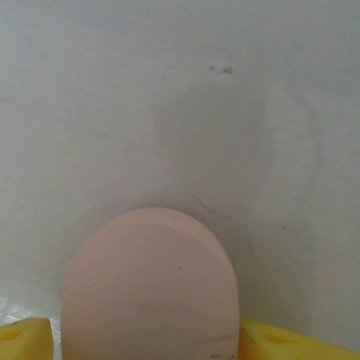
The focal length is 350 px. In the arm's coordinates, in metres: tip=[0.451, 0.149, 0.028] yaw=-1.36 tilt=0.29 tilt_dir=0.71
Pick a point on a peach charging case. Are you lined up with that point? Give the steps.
Peach charging case: pixel (151, 308)
Where the gripper would land: (141, 335)
Gap right in the image ≈ 0.005 m
Gap up in the image ≈ 0.017 m
Image right, in the arm's axes = (cos(yaw), sin(yaw)) = (cos(-1.36), sin(-1.36)) = (0.209, -0.978)
Image up, in the arm's axes = (-sin(yaw), cos(yaw)) = (0.978, 0.209)
Move = gap right × image right + gap up × image up = 0.005 × (0.209, -0.978) + 0.017 × (0.978, 0.209) = (0.018, -0.001) m
Goal = tip + move = (0.451, 0.149) + (0.018, -0.001) = (0.469, 0.148) m
Length of the move = √(0.018² + (-0.001)²) = 0.018 m
Lined up (within 0.02 m)? 0.018 < 0.02, so yes
